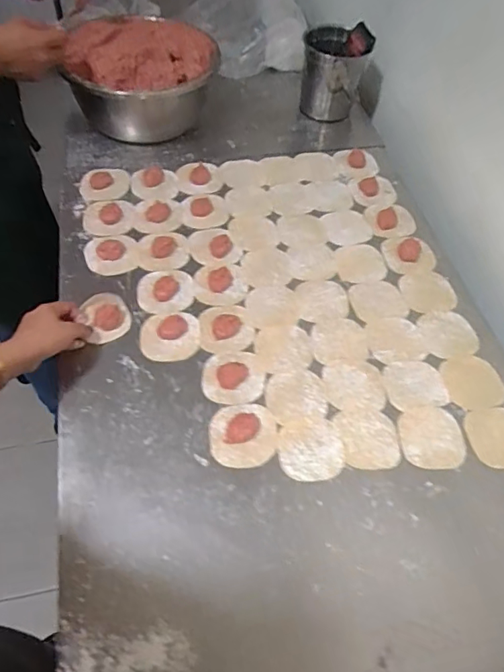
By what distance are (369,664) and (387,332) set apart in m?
0.400

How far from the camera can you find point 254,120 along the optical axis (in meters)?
0.976

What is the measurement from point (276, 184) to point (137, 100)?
266mm

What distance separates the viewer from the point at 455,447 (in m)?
0.611

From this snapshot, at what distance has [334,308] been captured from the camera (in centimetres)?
73.1

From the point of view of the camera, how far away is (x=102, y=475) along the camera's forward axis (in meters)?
0.564

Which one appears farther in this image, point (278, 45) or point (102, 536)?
point (278, 45)

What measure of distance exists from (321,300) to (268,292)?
8.0cm

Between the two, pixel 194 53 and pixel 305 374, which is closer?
pixel 305 374

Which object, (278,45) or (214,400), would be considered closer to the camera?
(214,400)

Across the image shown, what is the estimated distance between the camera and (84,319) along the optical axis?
0.669 metres

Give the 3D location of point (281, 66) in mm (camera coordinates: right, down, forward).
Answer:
(61, -558, 1042)

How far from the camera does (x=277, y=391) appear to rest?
63.8 centimetres

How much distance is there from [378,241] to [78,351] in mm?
488

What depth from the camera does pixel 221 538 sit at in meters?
0.533

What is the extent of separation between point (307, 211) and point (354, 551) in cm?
53.6

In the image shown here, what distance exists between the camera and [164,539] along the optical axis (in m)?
0.529

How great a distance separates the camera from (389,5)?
1023mm

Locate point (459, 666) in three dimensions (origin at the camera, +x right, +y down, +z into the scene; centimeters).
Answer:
(19.8, 31.6, 47.6)

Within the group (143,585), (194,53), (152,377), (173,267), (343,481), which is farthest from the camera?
(194,53)

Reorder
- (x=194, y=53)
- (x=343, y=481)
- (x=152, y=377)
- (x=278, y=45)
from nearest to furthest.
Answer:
(x=343, y=481) → (x=152, y=377) → (x=194, y=53) → (x=278, y=45)

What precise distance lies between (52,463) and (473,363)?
115.4cm

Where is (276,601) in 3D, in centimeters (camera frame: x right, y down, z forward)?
(2.5, 27.0, 50.7)
